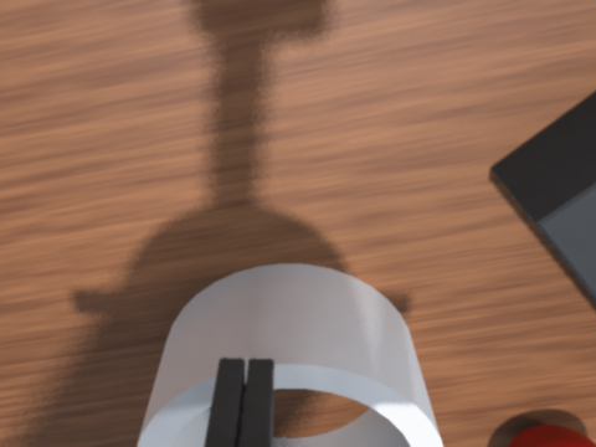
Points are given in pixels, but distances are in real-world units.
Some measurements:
**how far is it the spot at (298,328) to the spot at (309,304)**
approximately 1.2 cm

**What distance separates the spot at (520,0) from the camera?**
approximately 14.9 cm

**Is the spot at (314,252) less than 40 cm from the camera? Write 1 for yes and 0 for no.**
1

**Of the two, the spot at (298,328) and the spot at (147,288), which is closest to the camera?**
the spot at (298,328)

**The spot at (35,207) is how far from the spot at (137,190)?**
approximately 3.4 cm

**what is distance of the spot at (309,304) to the camera**
approximately 16.9 cm

